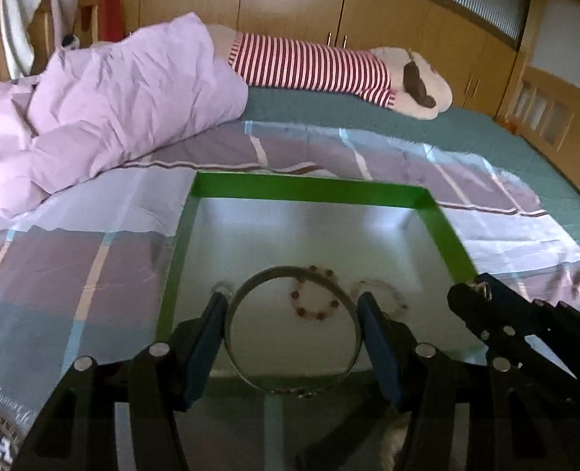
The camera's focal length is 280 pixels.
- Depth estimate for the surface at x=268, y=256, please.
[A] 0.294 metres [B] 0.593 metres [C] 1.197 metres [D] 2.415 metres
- [A] 0.294 metres
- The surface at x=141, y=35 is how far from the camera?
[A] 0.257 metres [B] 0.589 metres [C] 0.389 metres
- [C] 0.389 metres
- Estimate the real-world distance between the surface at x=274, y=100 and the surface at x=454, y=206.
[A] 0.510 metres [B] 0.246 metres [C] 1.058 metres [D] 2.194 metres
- [A] 0.510 metres
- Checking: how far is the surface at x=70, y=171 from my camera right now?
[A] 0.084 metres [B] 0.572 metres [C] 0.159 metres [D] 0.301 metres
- [D] 0.301 metres
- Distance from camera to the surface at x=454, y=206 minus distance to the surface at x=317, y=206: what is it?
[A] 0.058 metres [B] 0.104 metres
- [B] 0.104 metres
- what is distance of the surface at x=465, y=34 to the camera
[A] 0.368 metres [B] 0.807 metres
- [B] 0.807 metres
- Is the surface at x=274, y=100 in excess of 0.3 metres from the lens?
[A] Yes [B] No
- [A] Yes
